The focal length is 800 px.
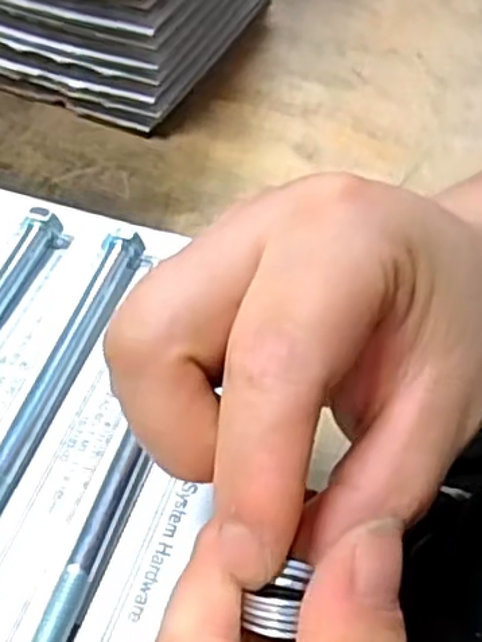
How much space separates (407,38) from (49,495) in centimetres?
60.5

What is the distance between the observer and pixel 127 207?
23.37 inches

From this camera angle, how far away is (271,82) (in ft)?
2.245

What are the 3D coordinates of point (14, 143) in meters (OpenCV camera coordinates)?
(-0.182, -0.141, 0.631)

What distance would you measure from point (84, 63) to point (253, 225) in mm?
479

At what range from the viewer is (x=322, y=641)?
14.6 cm

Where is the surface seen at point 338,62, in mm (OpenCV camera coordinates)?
(74, -209, 705)

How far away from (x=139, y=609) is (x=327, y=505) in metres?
0.084

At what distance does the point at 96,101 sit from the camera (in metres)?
0.627

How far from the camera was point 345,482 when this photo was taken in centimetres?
17.4

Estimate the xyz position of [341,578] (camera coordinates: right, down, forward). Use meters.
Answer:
(0.018, 0.048, 0.149)

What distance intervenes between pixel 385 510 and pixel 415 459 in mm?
13

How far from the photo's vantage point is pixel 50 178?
0.598 metres

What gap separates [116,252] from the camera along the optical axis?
309 millimetres

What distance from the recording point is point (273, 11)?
0.745 m

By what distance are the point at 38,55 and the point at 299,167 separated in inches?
8.57

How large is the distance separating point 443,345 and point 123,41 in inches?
18.24

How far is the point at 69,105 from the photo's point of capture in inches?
25.26
